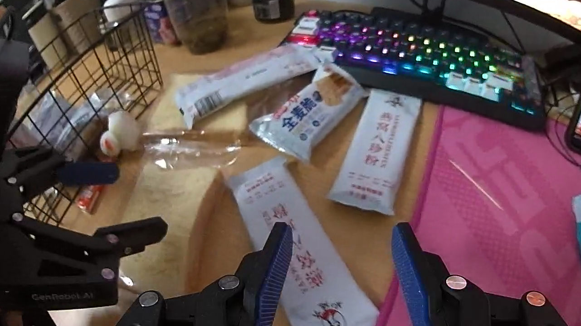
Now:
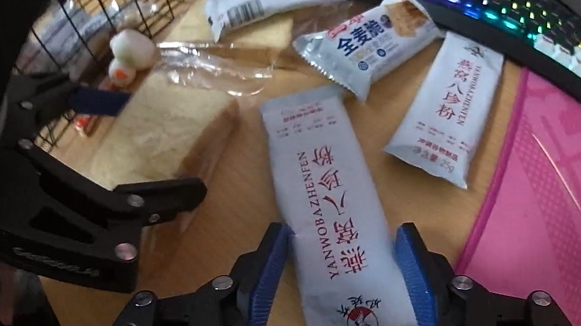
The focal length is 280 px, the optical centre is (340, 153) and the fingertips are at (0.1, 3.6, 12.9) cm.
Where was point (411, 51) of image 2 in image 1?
[340, 115]
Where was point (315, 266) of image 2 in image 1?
[289, 286]
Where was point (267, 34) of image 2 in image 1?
[228, 119]
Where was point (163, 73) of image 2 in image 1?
[153, 161]
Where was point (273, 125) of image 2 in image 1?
[241, 195]
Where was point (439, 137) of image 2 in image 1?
[366, 181]
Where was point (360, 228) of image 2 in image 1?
[316, 256]
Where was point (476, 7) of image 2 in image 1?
[393, 62]
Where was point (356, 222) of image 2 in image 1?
[312, 252]
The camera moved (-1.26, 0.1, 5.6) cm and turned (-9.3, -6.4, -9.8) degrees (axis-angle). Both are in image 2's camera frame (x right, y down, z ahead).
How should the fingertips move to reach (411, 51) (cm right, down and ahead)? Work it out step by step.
Same point in image 1: (340, 115)
Lens distortion: too large to triangulate
Depth by eye ≈ 17.7 cm
Right of the camera ≈ 4.8 cm
Down from the camera ≈ -7.0 cm
Offset = (right, down, depth) - fingertips = (4.8, -7.0, 17.7) - (0.1, 3.6, 12.9) = (4.7, -10.6, 4.8) cm
If I closed now, would that point be between the fingertips? no
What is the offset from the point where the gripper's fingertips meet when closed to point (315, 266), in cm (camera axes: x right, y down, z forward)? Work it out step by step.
Same point in image 1: (289, 286)
Lens distortion: too large to triangulate
Depth by eye ≈ 11.7 cm
Right of the camera ≈ -1.1 cm
Down from the camera ≈ 5.0 cm
Offset = (right, down, depth) - fingertips = (-1.1, 5.0, 11.7) - (0.1, 3.6, 12.9) = (-1.2, 1.4, -1.2) cm
If I closed now, would that point be between the fingertips? yes
